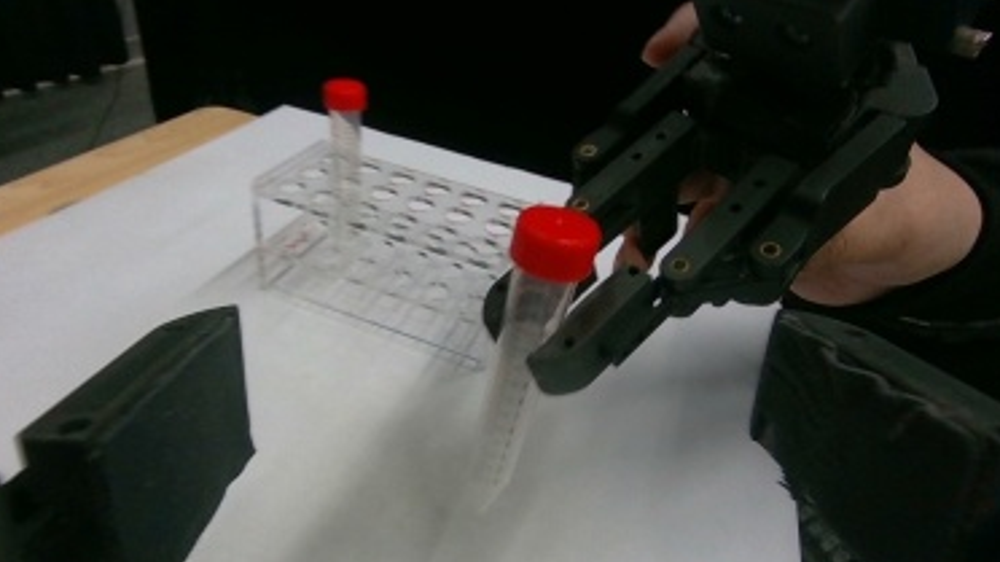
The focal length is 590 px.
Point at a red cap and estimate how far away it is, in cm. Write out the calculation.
Position in the image: (555, 246)
Edge pixels: (513, 233), (594, 253)
Span in the image = √((594 - 513)² + (253 - 233)²) = 83 px
True span ≈ 2.0 cm
Depth = focal length × true span / span in the image = 590 × 2.0 / 83 = 14.2 cm
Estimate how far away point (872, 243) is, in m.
0.193
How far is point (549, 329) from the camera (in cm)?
15.5
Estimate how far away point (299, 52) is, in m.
1.280
